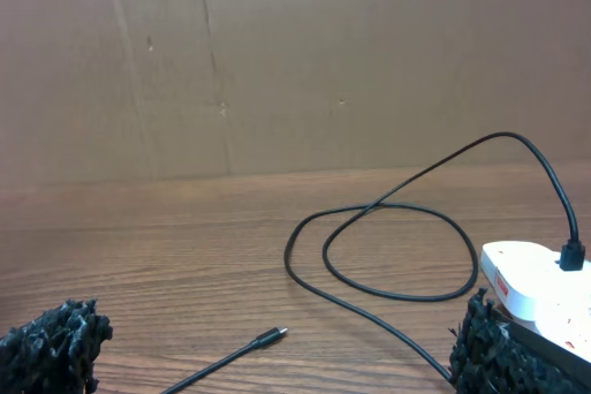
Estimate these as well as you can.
[request] Measure the sideways offset of the connector at <573, 250> from the jaws.
[reply] 219 mm to the right
[request] Measured only along the gripper's pointing direction, how far away from the fingertips is the connector at <573, 250>?
[reply] Around 164 mm
